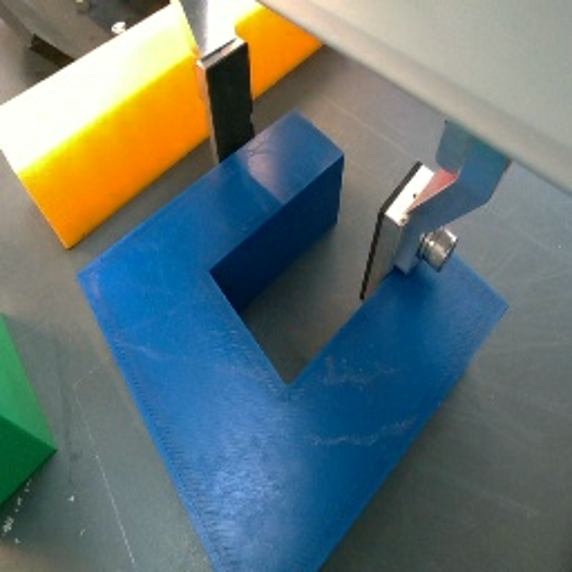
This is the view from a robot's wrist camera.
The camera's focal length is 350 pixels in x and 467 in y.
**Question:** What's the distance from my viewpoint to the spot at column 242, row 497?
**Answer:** 9.7 cm

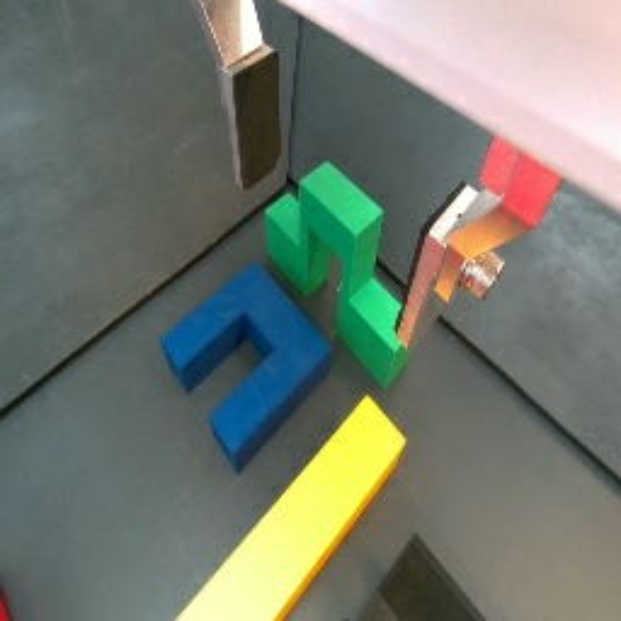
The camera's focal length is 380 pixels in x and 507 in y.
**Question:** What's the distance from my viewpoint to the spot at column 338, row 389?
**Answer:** 32.3 cm

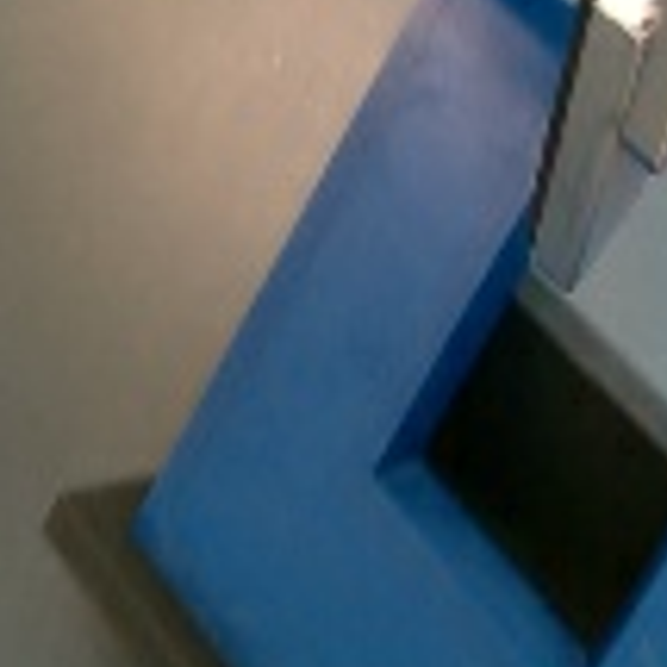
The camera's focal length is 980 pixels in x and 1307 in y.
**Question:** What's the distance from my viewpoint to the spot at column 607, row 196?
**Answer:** 12.9 cm

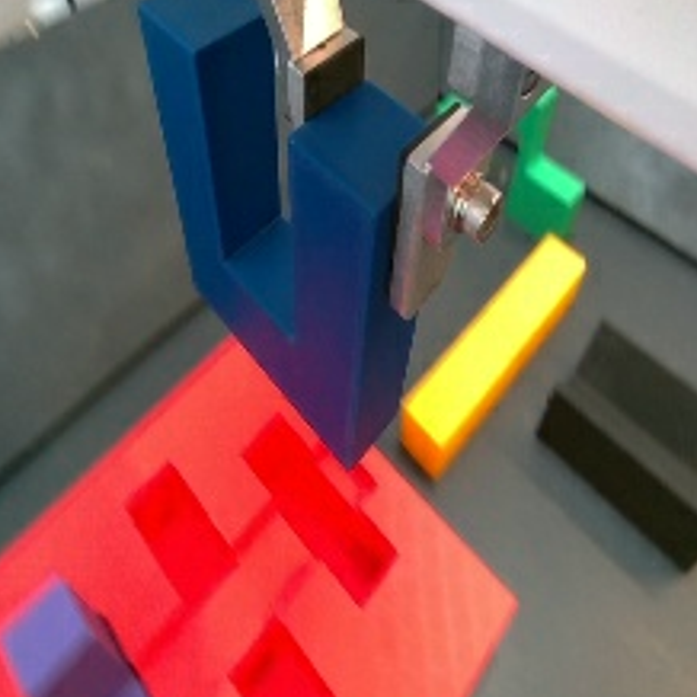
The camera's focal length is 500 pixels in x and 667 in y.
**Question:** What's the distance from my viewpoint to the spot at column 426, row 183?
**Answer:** 10.9 cm

